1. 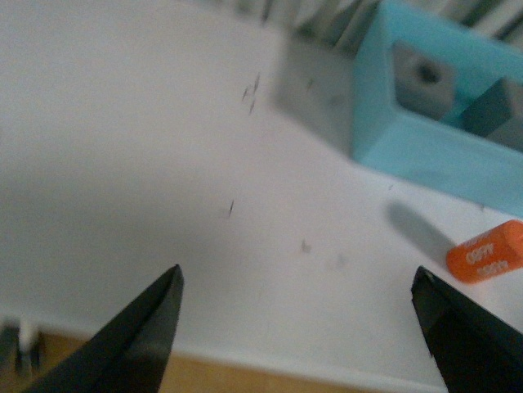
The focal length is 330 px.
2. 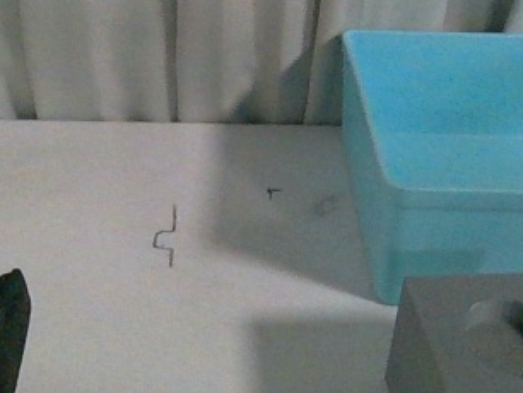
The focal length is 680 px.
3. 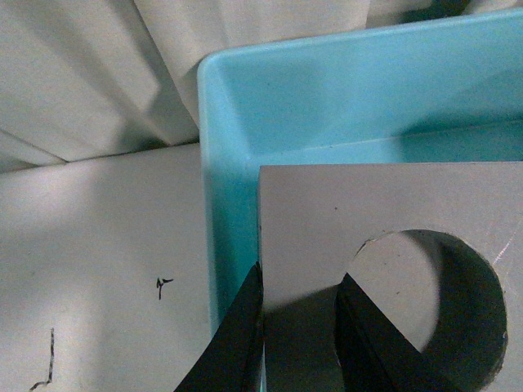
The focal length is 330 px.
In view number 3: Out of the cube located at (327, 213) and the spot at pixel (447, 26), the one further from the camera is the spot at pixel (447, 26).
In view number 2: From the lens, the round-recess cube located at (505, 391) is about 31.3 cm away.
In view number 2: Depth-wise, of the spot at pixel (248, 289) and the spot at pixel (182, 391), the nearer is the spot at pixel (182, 391).
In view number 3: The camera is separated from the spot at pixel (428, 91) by 20.8 cm.
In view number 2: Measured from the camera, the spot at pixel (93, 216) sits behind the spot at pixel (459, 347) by 19.7 cm.
